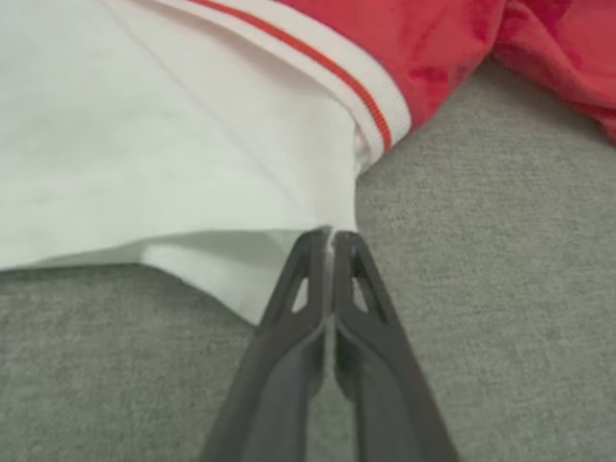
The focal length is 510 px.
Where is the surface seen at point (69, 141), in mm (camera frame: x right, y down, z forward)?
(-52, -19, 109)

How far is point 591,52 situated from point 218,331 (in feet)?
0.51

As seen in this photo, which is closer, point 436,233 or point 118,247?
point 118,247

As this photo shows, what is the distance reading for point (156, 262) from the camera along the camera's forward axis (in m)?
0.11

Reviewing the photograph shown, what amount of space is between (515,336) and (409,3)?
4.09 inches

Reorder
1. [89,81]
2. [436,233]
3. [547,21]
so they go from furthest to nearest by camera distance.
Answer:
[547,21], [436,233], [89,81]

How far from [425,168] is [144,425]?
0.319 feet

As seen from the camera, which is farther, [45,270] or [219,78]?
[219,78]

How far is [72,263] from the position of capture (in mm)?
105

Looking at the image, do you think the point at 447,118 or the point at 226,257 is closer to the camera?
the point at 226,257

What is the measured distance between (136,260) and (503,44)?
0.13 metres

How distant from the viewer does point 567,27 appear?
0.17 meters

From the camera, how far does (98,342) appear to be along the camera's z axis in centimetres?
10.0

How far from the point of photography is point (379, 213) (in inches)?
5.22

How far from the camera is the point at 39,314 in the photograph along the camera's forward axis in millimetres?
99

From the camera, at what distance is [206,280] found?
10.8cm

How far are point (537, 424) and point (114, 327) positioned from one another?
0.10m

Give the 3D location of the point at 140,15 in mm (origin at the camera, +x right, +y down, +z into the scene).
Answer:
(-45, -58, 134)

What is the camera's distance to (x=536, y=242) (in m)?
0.15

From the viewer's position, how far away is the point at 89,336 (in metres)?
0.10

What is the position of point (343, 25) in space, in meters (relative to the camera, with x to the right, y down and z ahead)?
(0.010, -0.056, 0.137)

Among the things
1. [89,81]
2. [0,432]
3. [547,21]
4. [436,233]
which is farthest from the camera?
[547,21]

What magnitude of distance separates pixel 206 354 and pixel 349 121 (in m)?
0.07
